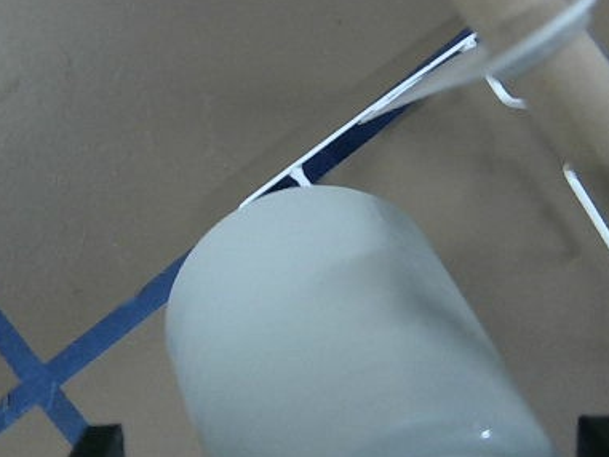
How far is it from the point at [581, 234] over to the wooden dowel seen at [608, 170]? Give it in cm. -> 18.3 cm
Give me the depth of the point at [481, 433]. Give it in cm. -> 12.4 cm
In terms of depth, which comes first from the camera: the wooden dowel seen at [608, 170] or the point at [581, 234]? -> The wooden dowel seen at [608, 170]
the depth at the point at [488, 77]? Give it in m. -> 0.274 m
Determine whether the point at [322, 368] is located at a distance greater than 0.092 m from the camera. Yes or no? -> Yes
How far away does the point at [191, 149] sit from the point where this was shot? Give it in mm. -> 276 mm
